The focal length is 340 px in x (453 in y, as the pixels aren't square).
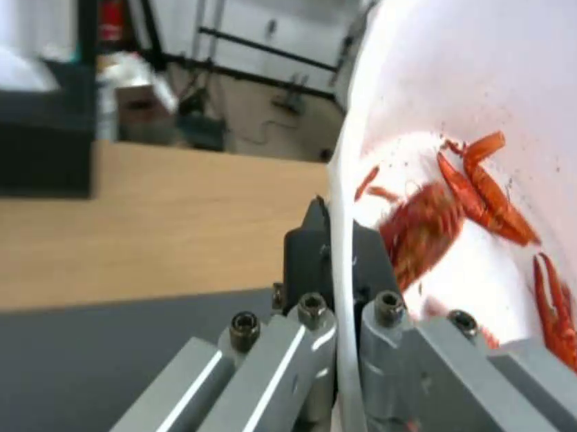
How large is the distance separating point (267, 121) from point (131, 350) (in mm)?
2456

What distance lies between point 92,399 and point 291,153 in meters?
2.288

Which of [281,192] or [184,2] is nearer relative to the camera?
[281,192]

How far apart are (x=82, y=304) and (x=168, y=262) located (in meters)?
0.114

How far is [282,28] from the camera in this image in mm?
3010

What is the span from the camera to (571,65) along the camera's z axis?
0.191 meters

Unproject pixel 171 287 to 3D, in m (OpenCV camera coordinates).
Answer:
(-0.155, 0.071, 0.447)

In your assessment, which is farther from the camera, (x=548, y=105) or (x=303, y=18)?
(x=303, y=18)

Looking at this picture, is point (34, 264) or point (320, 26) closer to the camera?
point (34, 264)

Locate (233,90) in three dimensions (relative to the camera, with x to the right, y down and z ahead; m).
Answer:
(-0.460, -0.786, 2.834)

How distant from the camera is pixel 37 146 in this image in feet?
1.369

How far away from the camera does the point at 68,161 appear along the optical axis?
44.2cm

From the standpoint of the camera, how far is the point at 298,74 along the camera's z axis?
10.650ft

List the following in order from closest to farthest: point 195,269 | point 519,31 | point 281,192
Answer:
point 519,31 < point 195,269 < point 281,192

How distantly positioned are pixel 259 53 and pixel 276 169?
249.2cm

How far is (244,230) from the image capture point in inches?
22.55

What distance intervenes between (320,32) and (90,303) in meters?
3.156

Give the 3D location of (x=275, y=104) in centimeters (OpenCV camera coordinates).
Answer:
(-11.4, -73.9, 299.2)

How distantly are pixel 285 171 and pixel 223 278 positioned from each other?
307 mm

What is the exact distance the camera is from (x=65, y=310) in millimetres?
376

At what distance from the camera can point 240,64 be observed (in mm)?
2987

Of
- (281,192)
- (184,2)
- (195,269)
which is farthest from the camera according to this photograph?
(184,2)

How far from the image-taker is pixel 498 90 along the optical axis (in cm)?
21.0
